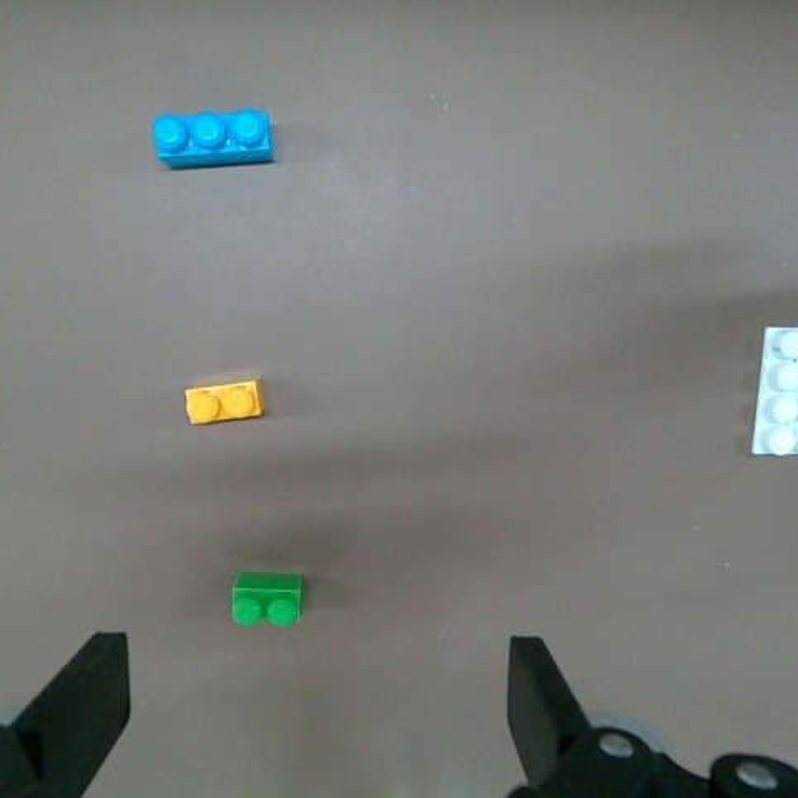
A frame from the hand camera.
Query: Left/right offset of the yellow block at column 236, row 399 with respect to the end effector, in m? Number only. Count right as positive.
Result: -0.100
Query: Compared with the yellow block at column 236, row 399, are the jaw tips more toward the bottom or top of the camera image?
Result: bottom
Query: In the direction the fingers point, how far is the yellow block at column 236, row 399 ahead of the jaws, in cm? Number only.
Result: 40.2
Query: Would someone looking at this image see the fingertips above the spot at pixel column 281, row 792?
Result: yes
